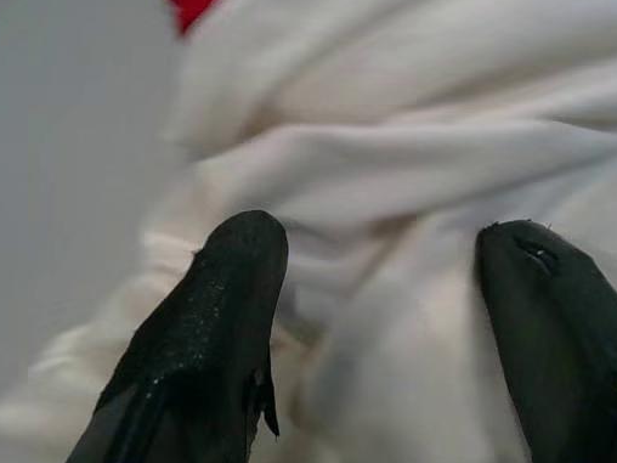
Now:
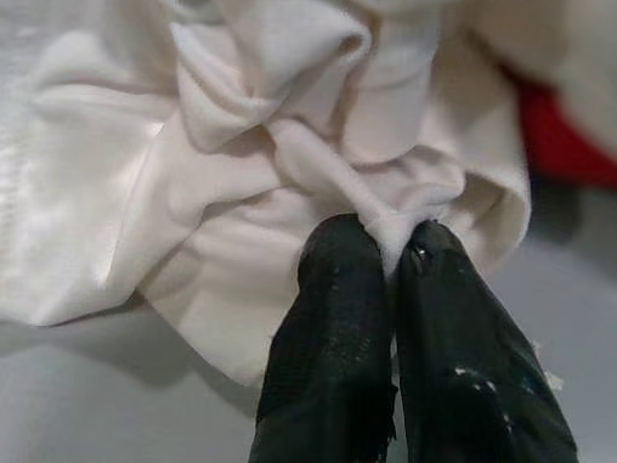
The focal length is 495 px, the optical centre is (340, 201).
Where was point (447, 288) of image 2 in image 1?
on the gripper
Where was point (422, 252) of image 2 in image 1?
on the gripper
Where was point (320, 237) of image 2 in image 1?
on the gripper
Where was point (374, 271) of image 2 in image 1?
on the gripper
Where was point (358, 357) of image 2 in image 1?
on the gripper
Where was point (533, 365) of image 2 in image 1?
on the gripper
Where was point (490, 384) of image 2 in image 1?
on the gripper
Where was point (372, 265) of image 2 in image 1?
on the gripper
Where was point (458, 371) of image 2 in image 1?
on the gripper
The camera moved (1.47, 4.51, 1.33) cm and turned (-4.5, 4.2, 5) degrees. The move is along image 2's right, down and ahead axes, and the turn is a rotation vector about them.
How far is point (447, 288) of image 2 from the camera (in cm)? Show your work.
Same point in image 1: it moves with the camera, so can't triangulate
Estimated depth ≈ 7.0 cm
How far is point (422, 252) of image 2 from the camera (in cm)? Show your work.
Same point in image 1: it moves with the camera, so can't triangulate
Estimated depth ≈ 7.6 cm
